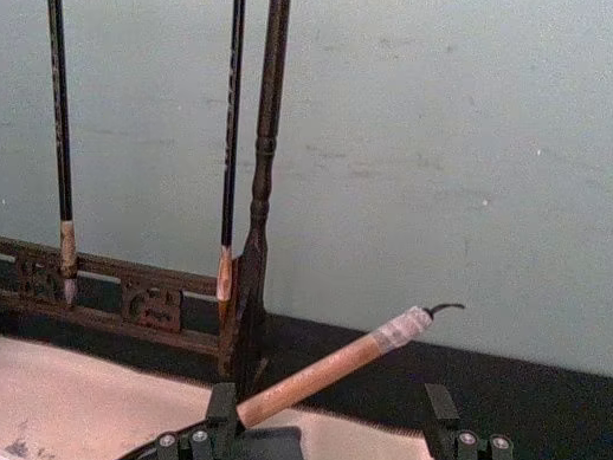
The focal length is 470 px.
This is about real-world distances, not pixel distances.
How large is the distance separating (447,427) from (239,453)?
14.2 cm

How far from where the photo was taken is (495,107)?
416mm

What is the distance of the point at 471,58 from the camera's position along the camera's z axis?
41.1cm

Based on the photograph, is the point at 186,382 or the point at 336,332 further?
the point at 336,332

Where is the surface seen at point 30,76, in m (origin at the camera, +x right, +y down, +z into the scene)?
(-0.303, -0.169, 0.517)

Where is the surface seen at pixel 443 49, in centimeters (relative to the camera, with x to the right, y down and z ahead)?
(12.0, -15.9, 41.4)

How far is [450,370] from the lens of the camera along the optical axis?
0.429m

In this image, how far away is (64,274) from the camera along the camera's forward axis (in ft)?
1.101

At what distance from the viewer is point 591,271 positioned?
0.432 metres

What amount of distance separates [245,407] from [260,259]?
0.327ft

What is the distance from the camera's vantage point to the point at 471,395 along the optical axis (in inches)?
15.54

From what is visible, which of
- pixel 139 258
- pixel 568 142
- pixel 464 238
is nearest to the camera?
pixel 568 142

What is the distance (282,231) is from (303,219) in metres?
0.027

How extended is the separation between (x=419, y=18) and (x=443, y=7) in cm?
2.1

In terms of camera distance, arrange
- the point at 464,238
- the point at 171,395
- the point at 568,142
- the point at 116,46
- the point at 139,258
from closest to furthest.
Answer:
the point at 171,395, the point at 568,142, the point at 464,238, the point at 116,46, the point at 139,258

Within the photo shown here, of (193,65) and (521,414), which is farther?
(193,65)

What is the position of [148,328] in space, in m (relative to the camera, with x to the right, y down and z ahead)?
(-0.118, 0.074, 0.345)

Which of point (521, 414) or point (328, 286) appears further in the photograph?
point (328, 286)

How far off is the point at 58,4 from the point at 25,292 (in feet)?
0.705

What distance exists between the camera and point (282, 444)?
0.256 m

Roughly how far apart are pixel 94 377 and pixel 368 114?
1.092 feet

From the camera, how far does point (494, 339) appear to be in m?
0.473

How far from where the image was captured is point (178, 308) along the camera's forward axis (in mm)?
337
